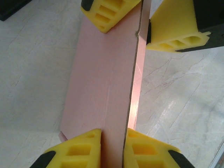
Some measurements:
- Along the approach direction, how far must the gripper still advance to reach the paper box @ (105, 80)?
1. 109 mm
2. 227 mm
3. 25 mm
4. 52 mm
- 3
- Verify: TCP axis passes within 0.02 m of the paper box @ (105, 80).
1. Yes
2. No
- 2
